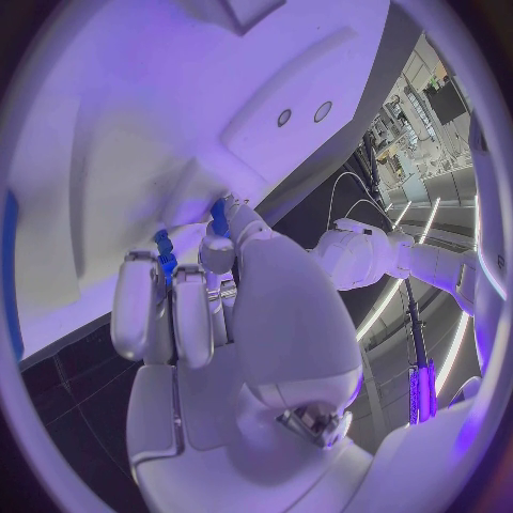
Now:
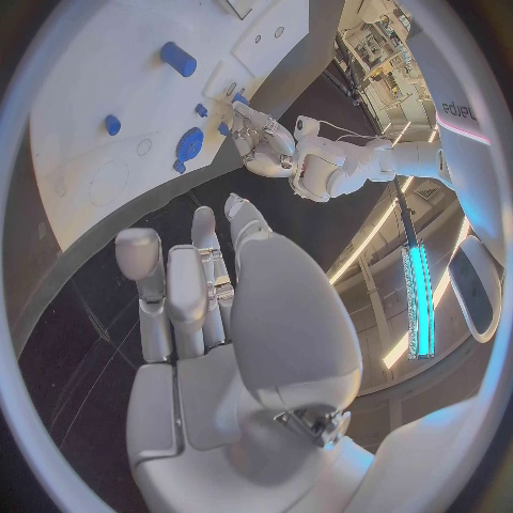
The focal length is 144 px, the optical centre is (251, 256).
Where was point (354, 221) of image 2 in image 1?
[355, 315]
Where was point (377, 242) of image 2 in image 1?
[377, 326]
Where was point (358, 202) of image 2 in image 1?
[361, 295]
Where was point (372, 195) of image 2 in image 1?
[376, 286]
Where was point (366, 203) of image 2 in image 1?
[369, 296]
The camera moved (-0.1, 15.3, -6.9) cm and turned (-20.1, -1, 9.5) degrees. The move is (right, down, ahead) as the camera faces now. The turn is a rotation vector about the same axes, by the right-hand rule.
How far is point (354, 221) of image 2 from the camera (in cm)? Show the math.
Match in image 1: (355, 315)
Lens distortion: too large to triangulate
Depth ≈ 118.7 cm
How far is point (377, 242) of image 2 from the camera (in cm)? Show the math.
Match in image 1: (377, 326)
Lens distortion: too large to triangulate
Depth ≈ 259.7 cm
